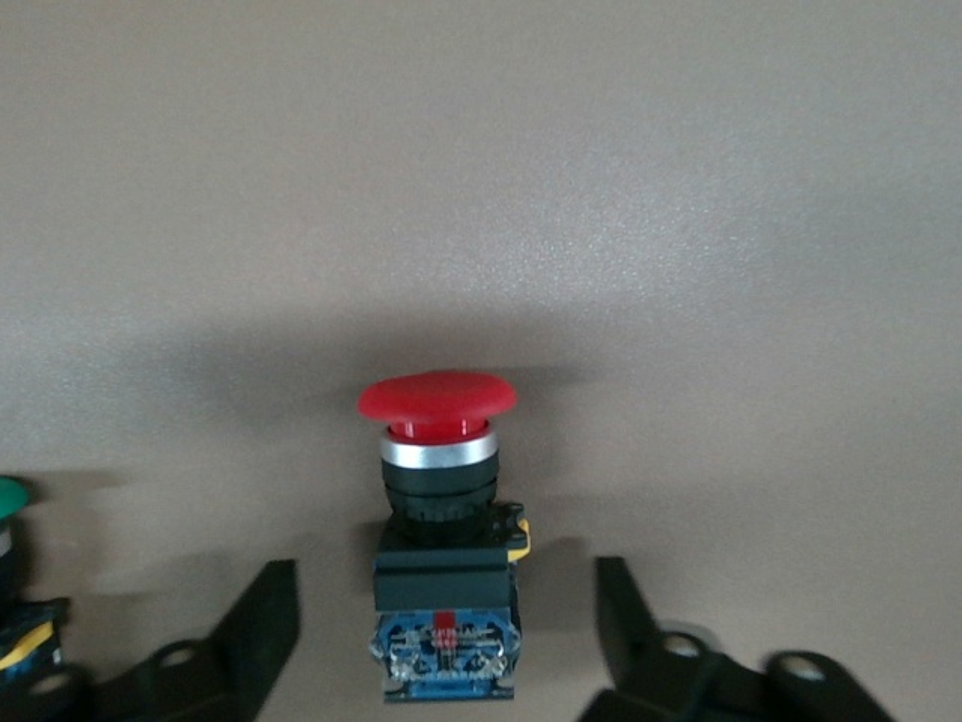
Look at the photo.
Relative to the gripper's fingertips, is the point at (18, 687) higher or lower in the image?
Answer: lower
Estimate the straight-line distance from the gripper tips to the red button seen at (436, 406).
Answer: 5.4 cm
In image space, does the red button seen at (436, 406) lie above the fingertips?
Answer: yes
